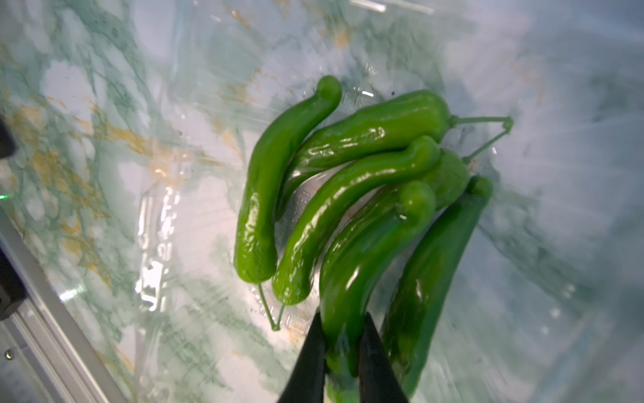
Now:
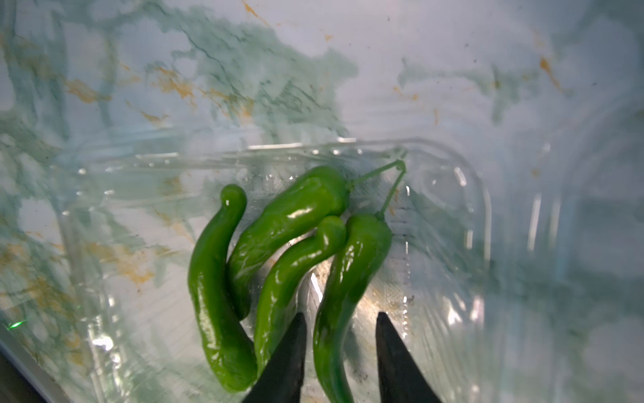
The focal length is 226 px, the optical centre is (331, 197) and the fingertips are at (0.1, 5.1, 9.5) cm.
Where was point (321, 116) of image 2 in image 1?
[423, 63]
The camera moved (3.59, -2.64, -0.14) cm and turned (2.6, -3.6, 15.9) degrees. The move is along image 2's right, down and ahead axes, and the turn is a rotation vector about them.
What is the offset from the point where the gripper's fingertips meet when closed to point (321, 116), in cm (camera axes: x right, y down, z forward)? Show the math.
In image 1: (423, 63)
Lens distortion: small
Without the rotation = (423, 63) rotated by (-2.6, 3.6, -15.9) degrees = (398, 52)
Shift in x = 398 − 321 = 77 px
Pixels from centre = 398 − 331 = 67 px
Depth = (focal length × move right − pixels from centre × move ahead) / shift = (226 × 3.59 − 67 × (-0.14)) / 77 = (811.34 − (-9.38)) / 77 = 820.72 / 77 = 10.7 cm
Right of the camera ≈ -0.5 cm
Down from the camera ≈ -3.6 cm
From the fingertips = (right, down, depth) − fingertips = (-0.5, -3.6, 10.7) − (0.1, 5.1, 9.5) = (-0.6, -8.7, 1.2) cm
Is that point where the fingertips would close? no
